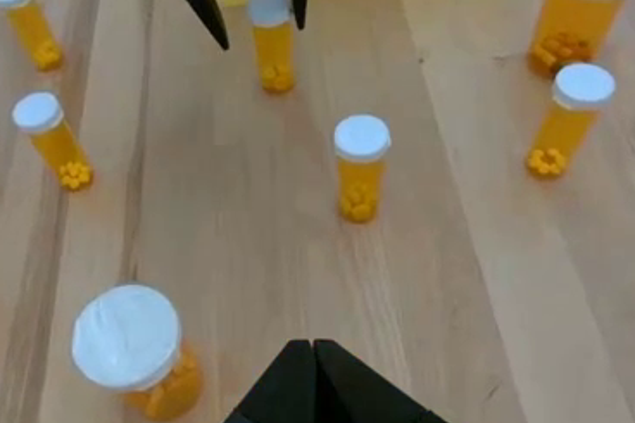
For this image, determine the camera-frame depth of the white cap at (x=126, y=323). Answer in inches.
Maybe 9.0 inches.
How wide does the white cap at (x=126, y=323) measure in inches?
That'd be about 1.8 inches.
